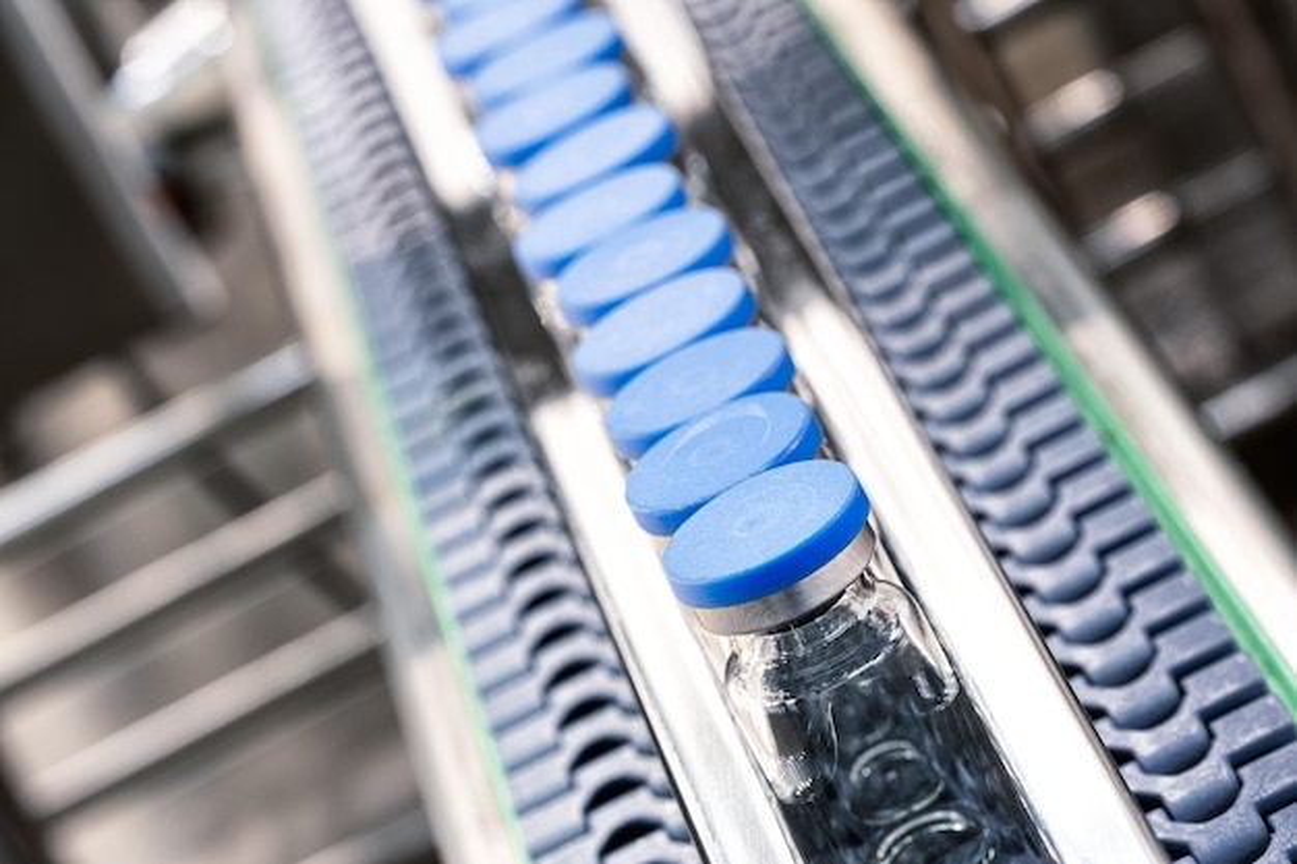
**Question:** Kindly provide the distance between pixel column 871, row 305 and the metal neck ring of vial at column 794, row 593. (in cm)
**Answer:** 10 centimetres

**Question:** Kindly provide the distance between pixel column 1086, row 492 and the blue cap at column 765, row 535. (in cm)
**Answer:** 6 centimetres

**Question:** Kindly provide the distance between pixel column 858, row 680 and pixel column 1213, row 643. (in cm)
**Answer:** 4 centimetres

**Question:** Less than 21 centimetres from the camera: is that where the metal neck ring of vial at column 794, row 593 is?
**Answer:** No

